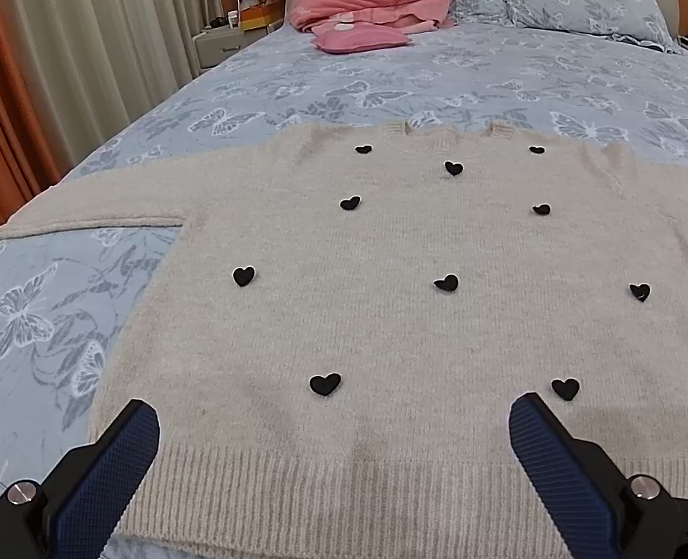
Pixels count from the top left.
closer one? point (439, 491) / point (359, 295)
point (439, 491)

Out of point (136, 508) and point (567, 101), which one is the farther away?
point (567, 101)

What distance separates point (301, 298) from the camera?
12.7 inches

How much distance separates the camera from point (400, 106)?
25.0 inches

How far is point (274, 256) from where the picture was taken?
14.3 inches

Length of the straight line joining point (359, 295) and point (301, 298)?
1.7 inches

